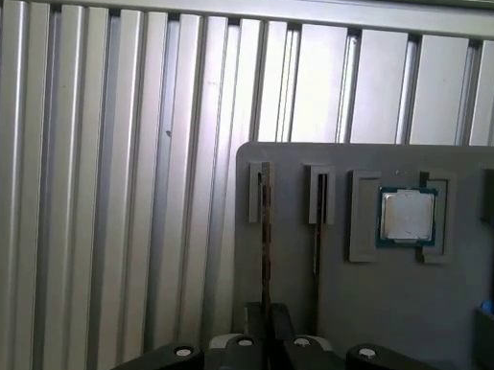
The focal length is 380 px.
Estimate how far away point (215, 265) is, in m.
0.256
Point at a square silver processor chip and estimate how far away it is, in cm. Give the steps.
Pixel: (407, 209)
Edge pixels: (405, 243), (408, 188)
Size in the image = sqrt((408 - 405)^2 + (243 - 188)^2) = 55 px
True size: about 3.4 cm
Depth = focal length * true size / size in the image = 380 * 3.4 / 55 = 23.5 cm
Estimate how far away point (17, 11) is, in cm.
24.7
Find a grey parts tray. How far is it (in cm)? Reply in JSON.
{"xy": [410, 300], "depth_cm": 24.8}
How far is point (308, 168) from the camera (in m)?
0.238
